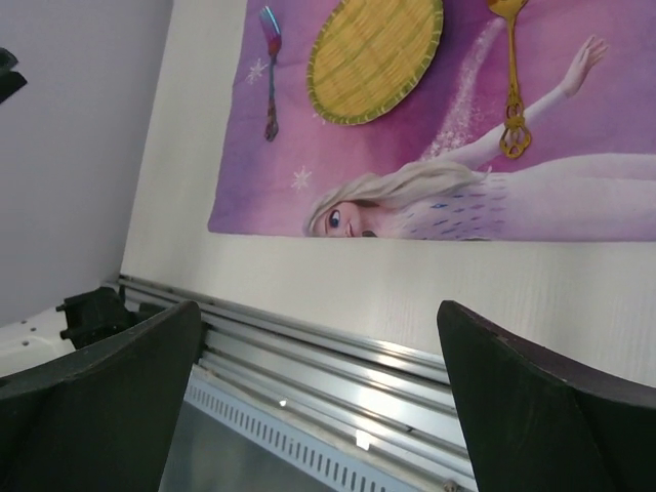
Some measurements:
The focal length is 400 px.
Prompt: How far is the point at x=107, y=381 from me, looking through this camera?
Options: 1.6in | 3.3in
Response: 3.3in

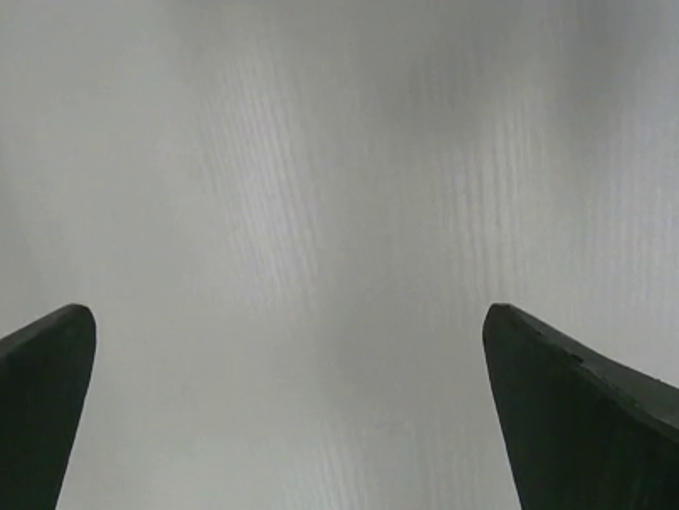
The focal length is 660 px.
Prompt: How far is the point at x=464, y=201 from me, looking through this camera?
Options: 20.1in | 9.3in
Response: 9.3in

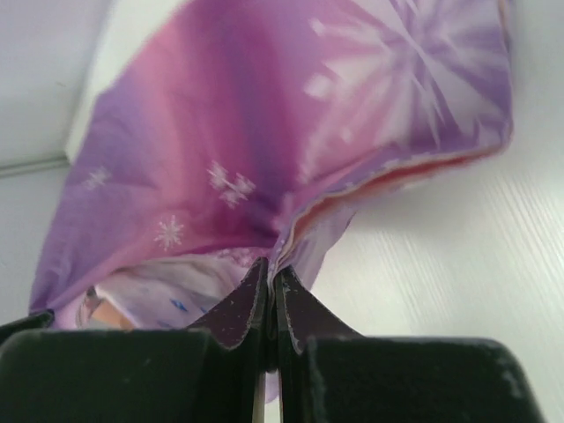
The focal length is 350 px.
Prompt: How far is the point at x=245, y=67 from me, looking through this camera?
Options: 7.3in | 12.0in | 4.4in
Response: 12.0in

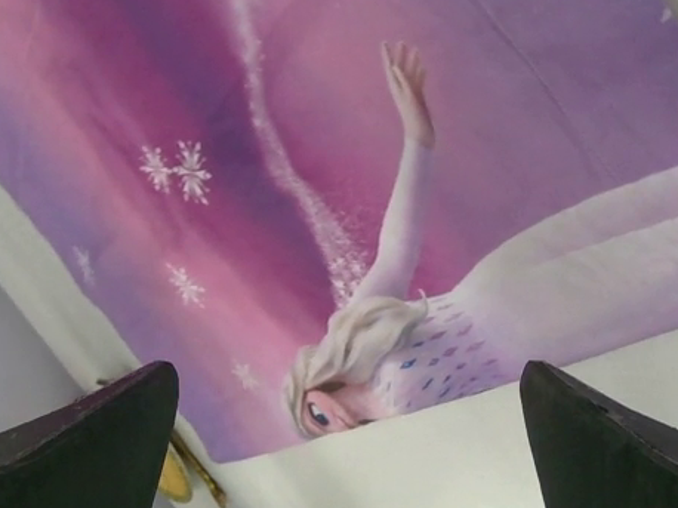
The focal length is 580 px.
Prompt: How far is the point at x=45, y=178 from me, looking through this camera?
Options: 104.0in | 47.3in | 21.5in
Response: 21.5in

